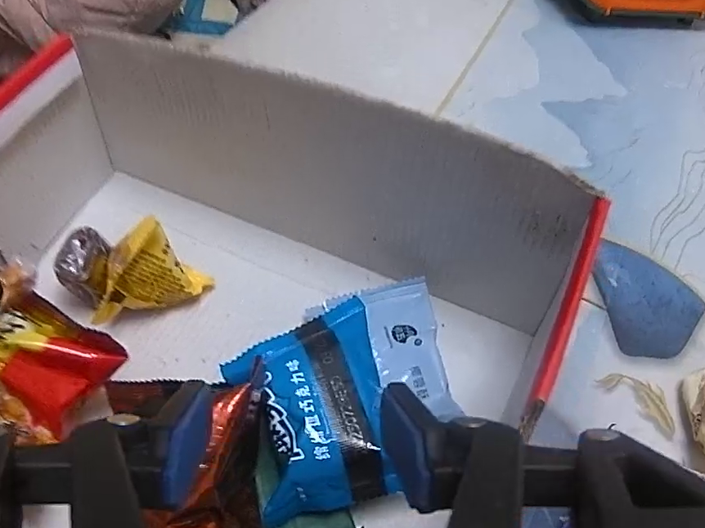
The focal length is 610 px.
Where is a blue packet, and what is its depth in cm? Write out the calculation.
Pixel: (321, 391)
Endpoints: (291, 331), (340, 509)
Apparent size = sqrt((340 - 291)**2 + (509 - 331)**2) = 185 px
Physical size ~ 7.7 cm
Depth = focal length * physical size / apparent size = 610 * 7.7 / 185 = 25.4 cm
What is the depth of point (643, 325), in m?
0.29
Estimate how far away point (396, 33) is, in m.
0.46
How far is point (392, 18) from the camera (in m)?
0.47
